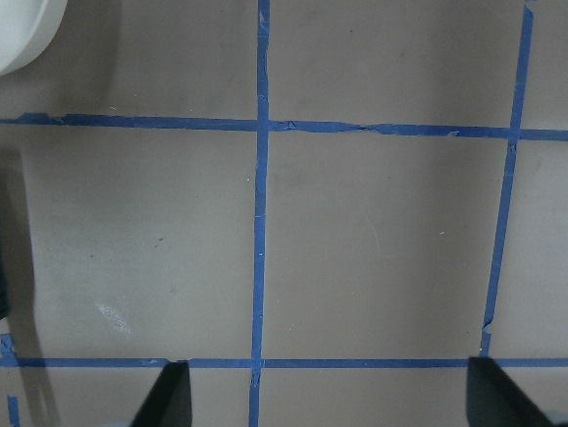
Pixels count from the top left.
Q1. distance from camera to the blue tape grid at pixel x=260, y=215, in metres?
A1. 0.433

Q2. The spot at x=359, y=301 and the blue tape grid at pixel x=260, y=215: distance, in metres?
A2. 0.132

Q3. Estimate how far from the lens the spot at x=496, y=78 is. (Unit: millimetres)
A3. 413

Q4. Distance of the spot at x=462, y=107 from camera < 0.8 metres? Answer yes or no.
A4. Yes

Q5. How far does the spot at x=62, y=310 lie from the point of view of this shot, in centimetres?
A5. 44.6

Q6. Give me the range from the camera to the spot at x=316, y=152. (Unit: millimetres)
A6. 422

